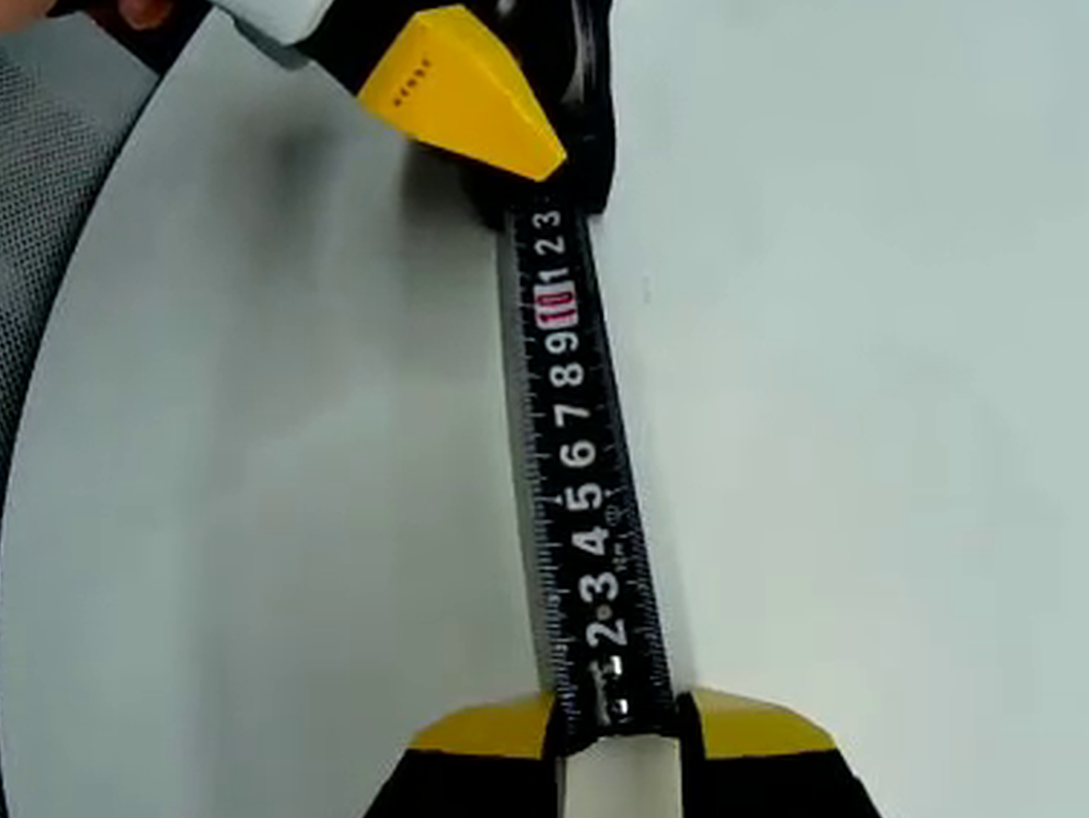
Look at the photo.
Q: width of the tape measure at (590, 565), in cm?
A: Somewhere near 2.5 cm.
